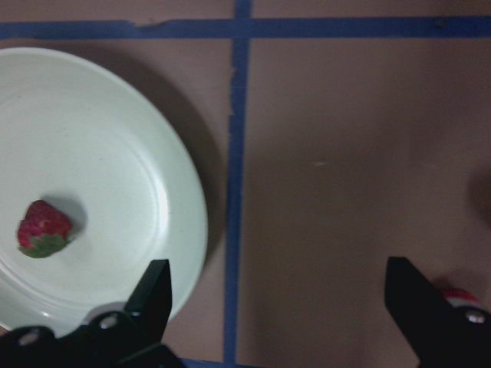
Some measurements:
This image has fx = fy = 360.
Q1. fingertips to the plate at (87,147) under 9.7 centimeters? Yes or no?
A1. No.

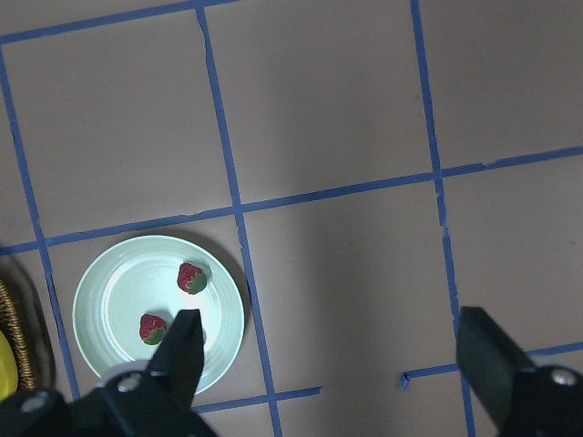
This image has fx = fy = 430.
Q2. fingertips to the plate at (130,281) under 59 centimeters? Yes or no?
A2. Yes.

